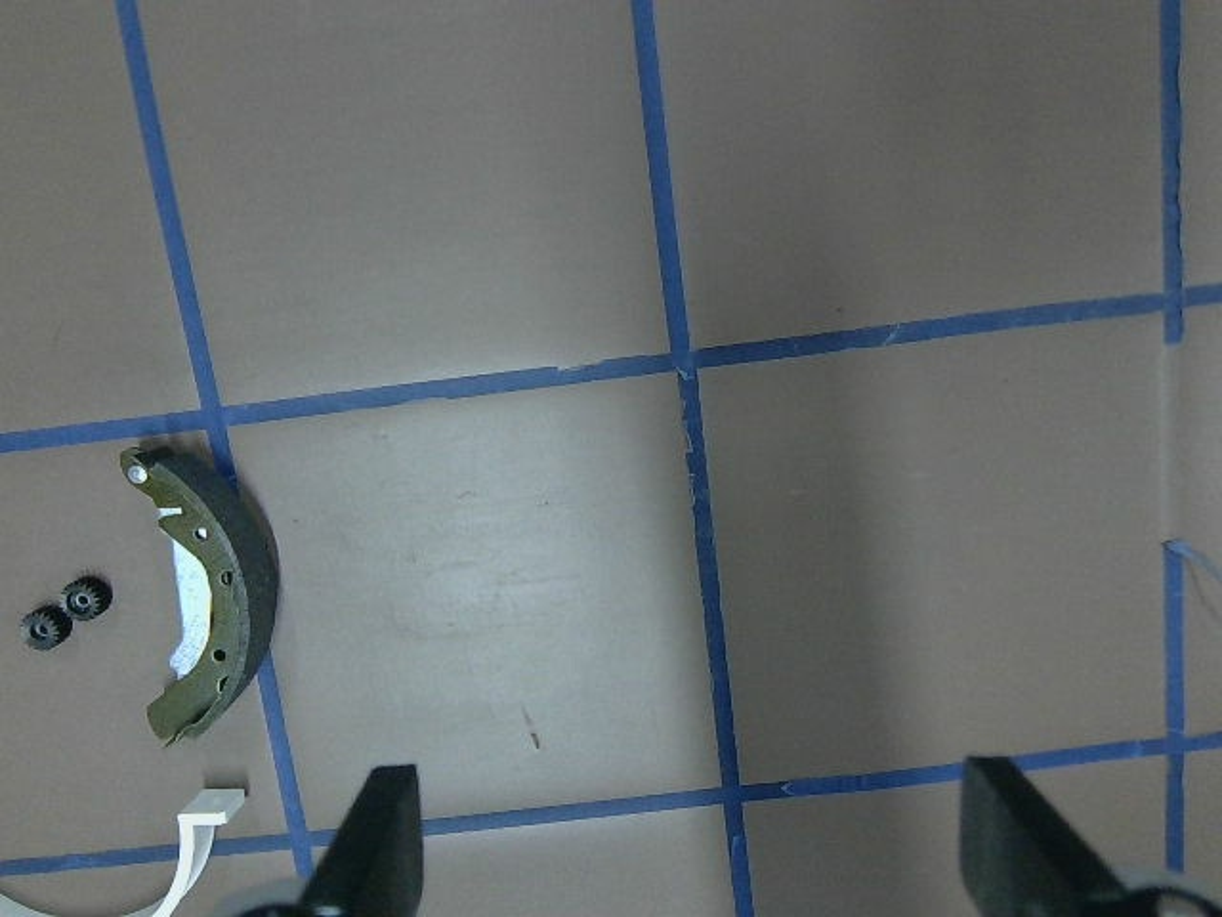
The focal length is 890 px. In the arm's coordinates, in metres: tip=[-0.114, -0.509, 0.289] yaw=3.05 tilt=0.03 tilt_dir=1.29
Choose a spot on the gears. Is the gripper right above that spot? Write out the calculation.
Gears: pixel (58, 618)
Where the gripper would land: (647, 493)
Gap right in the image ~ -0.312 m
Gap up in the image ~ -0.061 m
Image right, in the arm's axes = (cos(yaw), sin(yaw)) = (cos(3.05), sin(3.05)) = (-0.996, 0.091)
Image up, in the arm's axes = (-sin(yaw), cos(yaw)) = (-0.091, -0.996)
Move = gap right * image right + gap up * image up = -0.312 * (-0.996, 0.091) + (-0.061) * (-0.091, -0.996) = (0.316, 0.032) m
New position = tip + move = (-0.114, -0.509) + (0.316, 0.032) = (0.202, -0.477) m
Length of the move = sqrt(0.316**2 + 0.032**2) = 0.318 m
Lined up (within 0.02 m)? 0.318 >= 0.02, so no
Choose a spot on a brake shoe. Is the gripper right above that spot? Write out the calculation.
Brake shoe: pixel (207, 619)
Where the gripper would land: (647, 493)
Gap right in the image ~ -0.227 m
Gap up in the image ~ -0.060 m
Image right, in the arm's axes = (cos(yaw), sin(yaw)) = (cos(3.05), sin(3.05)) = (-0.996, 0.091)
Image up, in the arm's axes = (-sin(yaw), cos(yaw)) = (-0.091, -0.996)
Move = gap right * image right + gap up * image up = -0.227 * (-0.996, 0.091) + (-0.060) * (-0.091, -0.996) = (0.232, 0.039) m
New position = tip + move = (-0.114, -0.509) + (0.232, 0.039) = (0.118, -0.470) m
Length of the move = sqrt(0.232**2 + 0.039**2) = 0.235 m
Lined up (within 0.02 m)? 0.235 >= 0.02, so no
